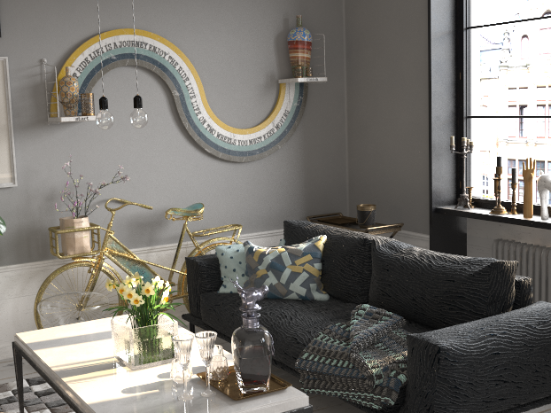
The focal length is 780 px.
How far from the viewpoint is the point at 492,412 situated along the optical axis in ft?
10.9

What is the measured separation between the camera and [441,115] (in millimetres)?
5359

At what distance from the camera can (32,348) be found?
3424 millimetres

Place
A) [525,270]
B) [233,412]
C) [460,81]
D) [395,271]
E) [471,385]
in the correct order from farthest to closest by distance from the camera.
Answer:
[460,81]
[525,270]
[395,271]
[471,385]
[233,412]

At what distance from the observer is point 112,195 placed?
5194 mm

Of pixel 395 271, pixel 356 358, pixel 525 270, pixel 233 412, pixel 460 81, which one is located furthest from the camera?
pixel 460 81

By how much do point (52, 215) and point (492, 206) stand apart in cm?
288

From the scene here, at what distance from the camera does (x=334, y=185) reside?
6.16 meters

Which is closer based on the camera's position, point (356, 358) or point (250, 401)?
point (250, 401)

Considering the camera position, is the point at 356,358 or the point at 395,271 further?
the point at 395,271

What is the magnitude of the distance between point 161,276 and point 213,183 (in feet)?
2.51

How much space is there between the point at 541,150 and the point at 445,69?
3976cm

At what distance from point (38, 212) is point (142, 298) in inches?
78.8

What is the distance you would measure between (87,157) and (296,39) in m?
1.74

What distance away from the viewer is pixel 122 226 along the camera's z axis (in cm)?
526

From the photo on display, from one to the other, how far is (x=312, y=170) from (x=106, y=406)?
3546mm

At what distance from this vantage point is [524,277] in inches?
149

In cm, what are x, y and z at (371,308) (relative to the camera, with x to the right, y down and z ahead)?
(47, 50, 387)

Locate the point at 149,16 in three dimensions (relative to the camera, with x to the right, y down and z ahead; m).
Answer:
(-0.85, -1.28, 5.21)

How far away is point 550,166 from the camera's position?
42452 millimetres

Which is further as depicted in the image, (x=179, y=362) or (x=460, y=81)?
(x=460, y=81)

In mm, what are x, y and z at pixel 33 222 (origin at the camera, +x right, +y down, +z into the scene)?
(-1551, 105, 4929)

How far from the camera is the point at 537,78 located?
140 ft
